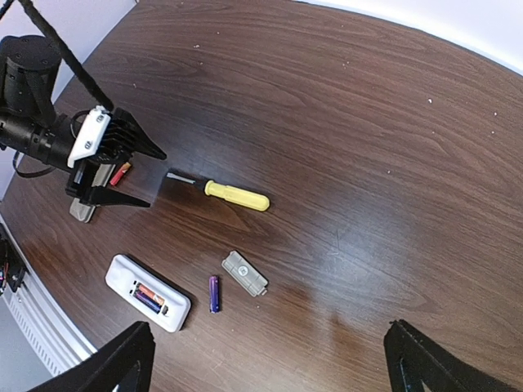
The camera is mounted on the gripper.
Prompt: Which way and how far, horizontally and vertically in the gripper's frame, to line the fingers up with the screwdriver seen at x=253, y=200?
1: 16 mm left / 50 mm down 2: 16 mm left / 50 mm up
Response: 1

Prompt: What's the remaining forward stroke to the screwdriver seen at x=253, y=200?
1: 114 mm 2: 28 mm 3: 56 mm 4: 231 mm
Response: 4

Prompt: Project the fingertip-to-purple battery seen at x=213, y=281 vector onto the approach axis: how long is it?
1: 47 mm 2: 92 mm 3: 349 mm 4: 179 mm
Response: 4

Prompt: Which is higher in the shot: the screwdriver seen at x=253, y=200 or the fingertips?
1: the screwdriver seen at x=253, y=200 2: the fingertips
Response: 1

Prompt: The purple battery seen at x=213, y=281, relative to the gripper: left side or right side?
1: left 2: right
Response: 1

